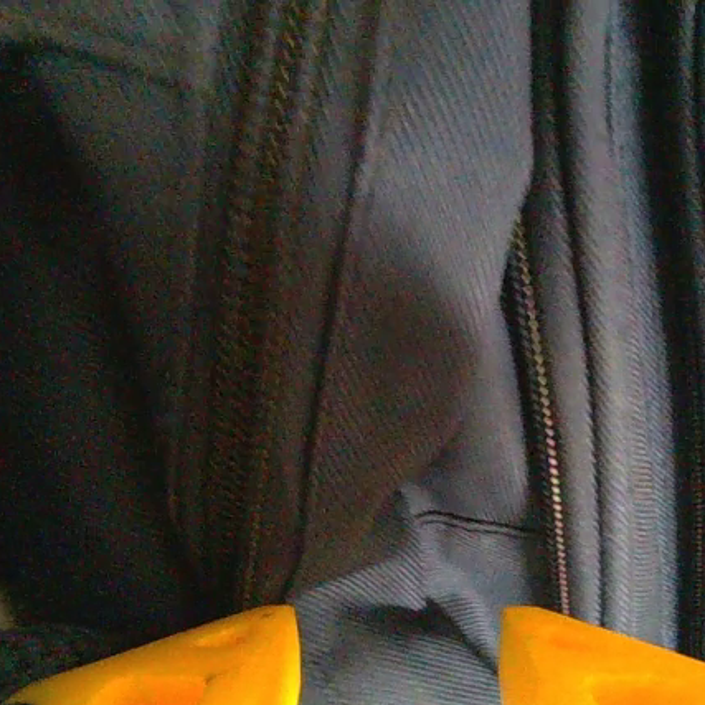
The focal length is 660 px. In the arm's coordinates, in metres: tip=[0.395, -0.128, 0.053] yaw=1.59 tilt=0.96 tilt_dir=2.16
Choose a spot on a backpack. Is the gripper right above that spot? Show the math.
Backpack: at (400, 321)
Where the gripper would land: (365, 629)
Error right in the picture ≈ -0.006 m (measured parallel to the ground, though from here the point appears right of the landing spot)
Error up in the picture ≈ 0.044 m
Picture right, in the arm's axes = (cos(yaw), sin(yaw)) = (cos(1.59), sin(1.59)) = (-0.019, 1.000)
Picture up, in the arm's axes = (-sin(yaw), cos(yaw)) = (-1.000, -0.019)
Move = error right × picture right + error up × picture up = -0.006 × (-0.019, 1.000) + 0.044 × (-1.000, -0.019) = (-0.044, -0.007) m
Goal = tip + move = (0.395, -0.128) + (-0.044, -0.007) = (0.351, -0.135) m
Distance to move = √((-0.044)² + (-0.007)²) = 0.045 m
Lined up (within 0.02 m)? 0.045 ≥ 0.02, so no
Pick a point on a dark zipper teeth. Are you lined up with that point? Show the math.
Dark zipper teeth: at (537, 378)
Where the gripper would land: (365, 629)
Error right in the picture ≈ 0.018 m
Error up in the picture ≈ 0.038 m
Picture right, in the arm's axes = (cos(yaw), sin(yaw)) = (cos(1.59), sin(1.59)) = (-0.019, 1.000)
Picture up, in the arm's axes = (-sin(yaw), cos(yaw)) = (-1.000, -0.019)
Move = error right × picture right + error up × picture up = 0.018 × (-0.019, 1.000) + 0.038 × (-1.000, -0.019) = (-0.038, 0.017) m
Goal = tip + move = (0.395, -0.128) + (-0.038, 0.017) = (0.357, -0.111) m
Distance to move = √((-0.038)² + 0.017²) = 0.042 m
Lined up (within 0.02 m)? 0.042 ≥ 0.02, so no
